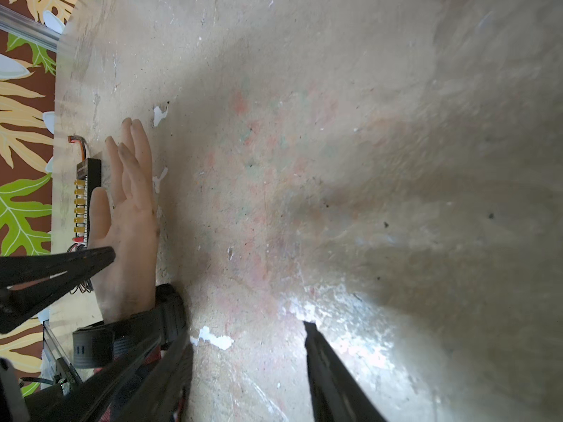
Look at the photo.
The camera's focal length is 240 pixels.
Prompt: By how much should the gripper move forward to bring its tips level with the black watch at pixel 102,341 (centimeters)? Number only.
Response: 4.8

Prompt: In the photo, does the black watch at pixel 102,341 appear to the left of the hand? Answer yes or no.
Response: yes

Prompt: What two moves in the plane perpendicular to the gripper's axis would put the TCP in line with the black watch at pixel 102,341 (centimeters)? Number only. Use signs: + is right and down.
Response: (-10.4, 6.5)

